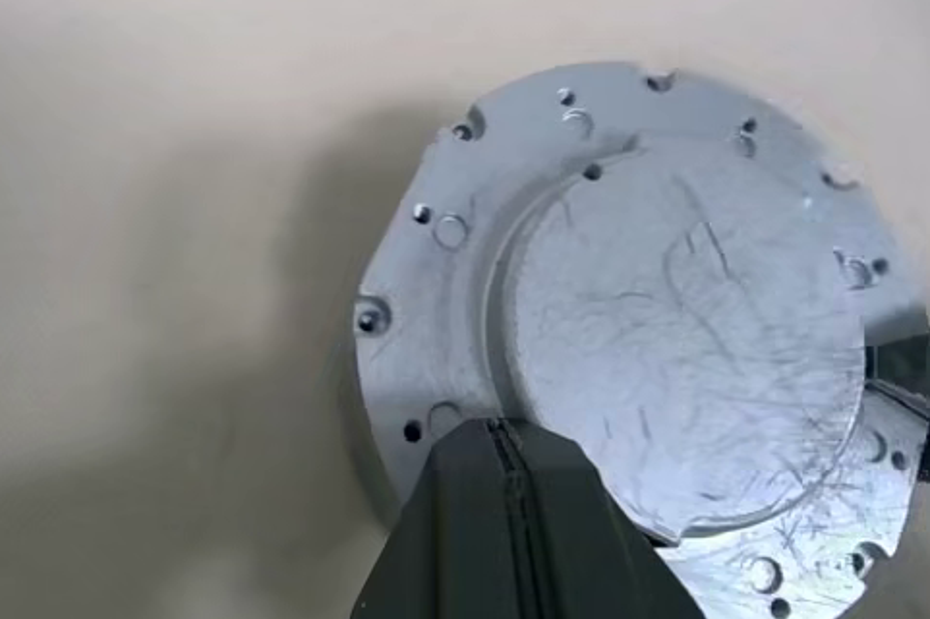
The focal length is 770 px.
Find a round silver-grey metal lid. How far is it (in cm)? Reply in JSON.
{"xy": [627, 262], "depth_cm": 11.2}
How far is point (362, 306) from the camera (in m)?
0.109
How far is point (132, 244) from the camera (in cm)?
12.0
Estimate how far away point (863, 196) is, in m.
0.140
